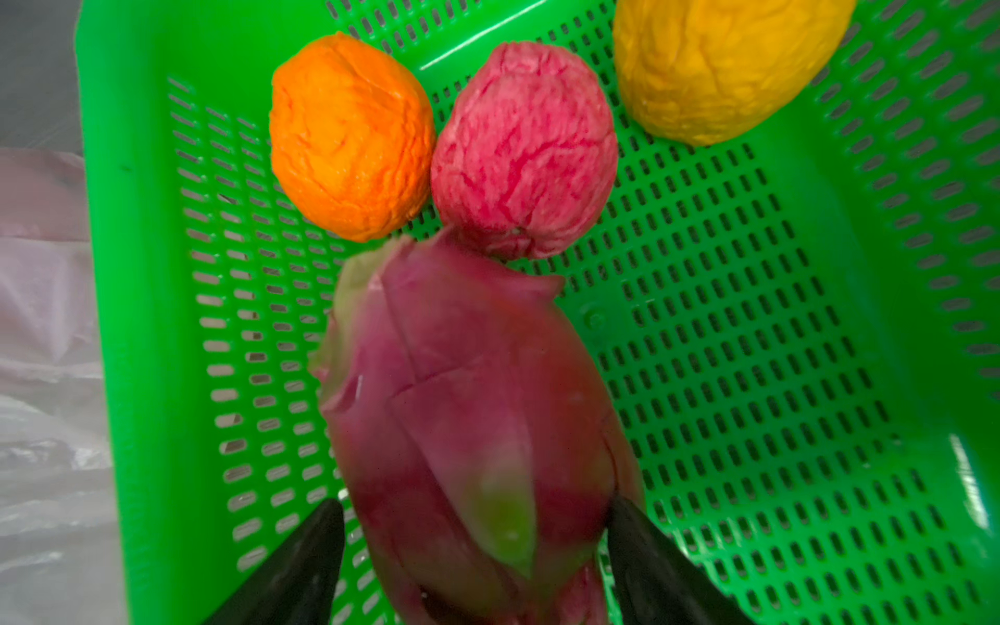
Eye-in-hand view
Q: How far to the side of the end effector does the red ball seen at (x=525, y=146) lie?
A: right 1.2 cm
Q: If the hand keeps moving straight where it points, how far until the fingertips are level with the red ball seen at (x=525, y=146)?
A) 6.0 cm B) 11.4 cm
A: A
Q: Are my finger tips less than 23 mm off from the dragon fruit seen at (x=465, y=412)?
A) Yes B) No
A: B
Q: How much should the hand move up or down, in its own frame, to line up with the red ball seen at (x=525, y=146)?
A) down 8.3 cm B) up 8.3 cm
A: B
